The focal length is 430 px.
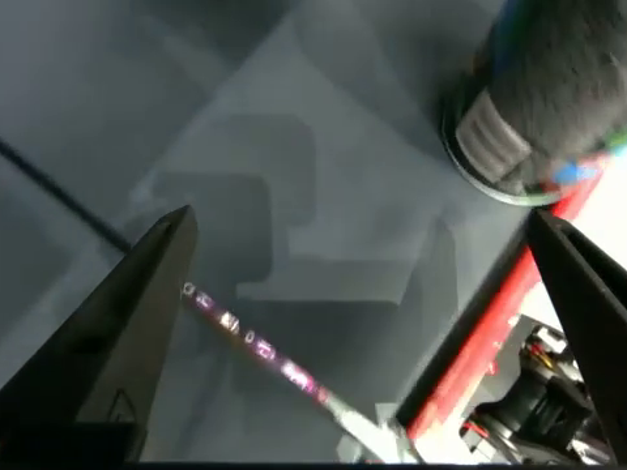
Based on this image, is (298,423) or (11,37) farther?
(11,37)

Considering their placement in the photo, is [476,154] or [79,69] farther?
[79,69]

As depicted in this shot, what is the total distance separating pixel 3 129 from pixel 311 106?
137 mm

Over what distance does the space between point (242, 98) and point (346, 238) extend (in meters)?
0.080

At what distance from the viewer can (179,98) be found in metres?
0.197

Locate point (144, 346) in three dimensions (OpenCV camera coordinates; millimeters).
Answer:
(-36, 24, 93)

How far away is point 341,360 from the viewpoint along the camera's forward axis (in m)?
0.168

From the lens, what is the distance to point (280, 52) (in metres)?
0.200

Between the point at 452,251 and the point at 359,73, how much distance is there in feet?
0.297

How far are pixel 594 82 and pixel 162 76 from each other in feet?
0.563

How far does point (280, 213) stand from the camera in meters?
0.183

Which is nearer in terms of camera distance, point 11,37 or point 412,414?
point 412,414

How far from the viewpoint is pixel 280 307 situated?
6.86 inches

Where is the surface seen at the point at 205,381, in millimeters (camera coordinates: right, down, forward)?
(-42, 58, 168)

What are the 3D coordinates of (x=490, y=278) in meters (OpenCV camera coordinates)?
(0.072, 0.018, 0.171)

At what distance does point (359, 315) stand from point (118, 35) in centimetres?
17.0

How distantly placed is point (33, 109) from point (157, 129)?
0.189 ft

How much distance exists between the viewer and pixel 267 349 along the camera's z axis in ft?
0.560

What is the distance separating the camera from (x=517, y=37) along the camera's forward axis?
0.419 ft

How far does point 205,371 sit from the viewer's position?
16.9 cm

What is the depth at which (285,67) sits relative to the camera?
0.651 ft
